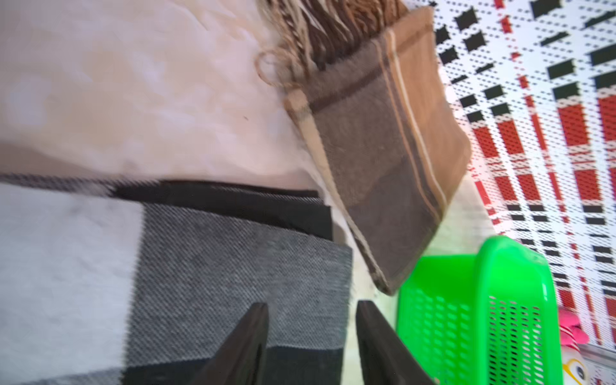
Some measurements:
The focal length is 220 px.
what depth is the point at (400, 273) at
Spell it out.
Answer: two hundred twenty-two millimetres
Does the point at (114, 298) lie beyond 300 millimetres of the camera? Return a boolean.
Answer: false
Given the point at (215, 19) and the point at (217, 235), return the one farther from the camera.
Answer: the point at (215, 19)
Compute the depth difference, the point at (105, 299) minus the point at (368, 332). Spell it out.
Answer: forty-two millimetres
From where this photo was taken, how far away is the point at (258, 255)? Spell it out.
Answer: one hundred fifty-five millimetres
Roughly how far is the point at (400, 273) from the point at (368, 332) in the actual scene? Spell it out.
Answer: one hundred sixty-six millimetres
